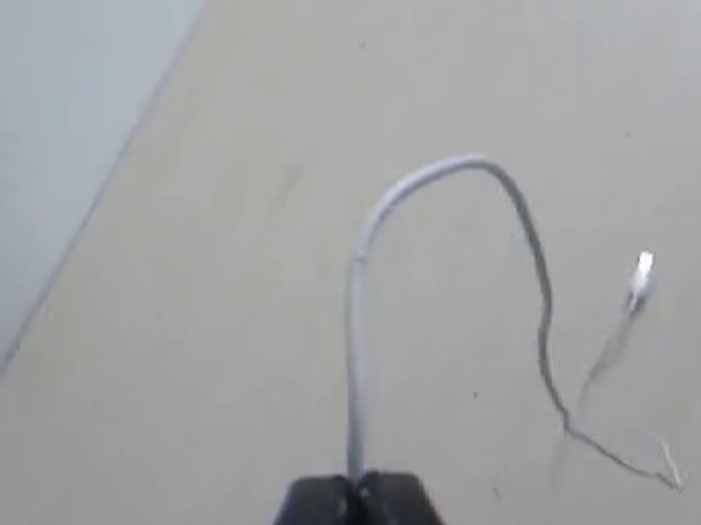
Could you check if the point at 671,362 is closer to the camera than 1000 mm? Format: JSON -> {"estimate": true}
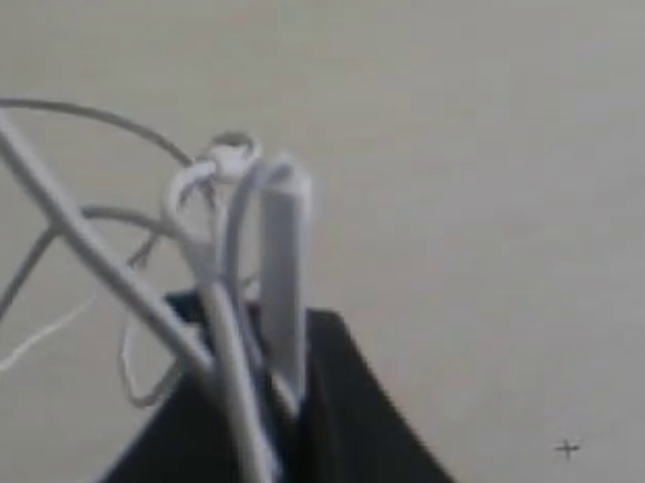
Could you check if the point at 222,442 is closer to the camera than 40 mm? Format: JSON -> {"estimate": false}
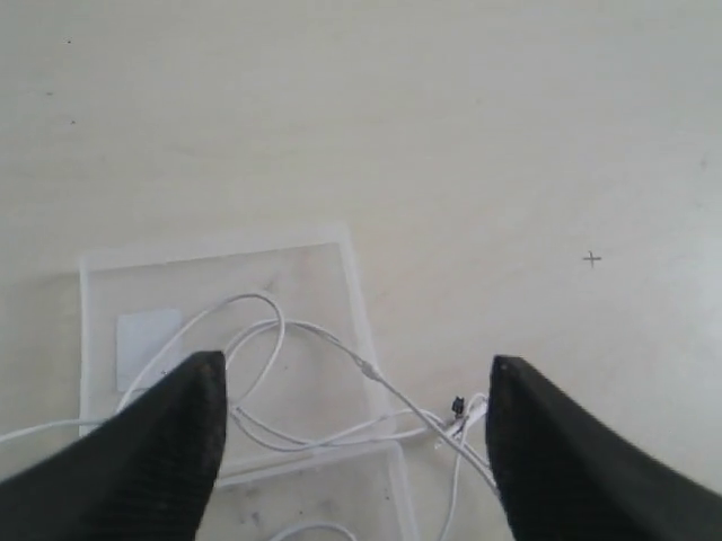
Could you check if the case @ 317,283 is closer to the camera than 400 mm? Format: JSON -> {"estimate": true}
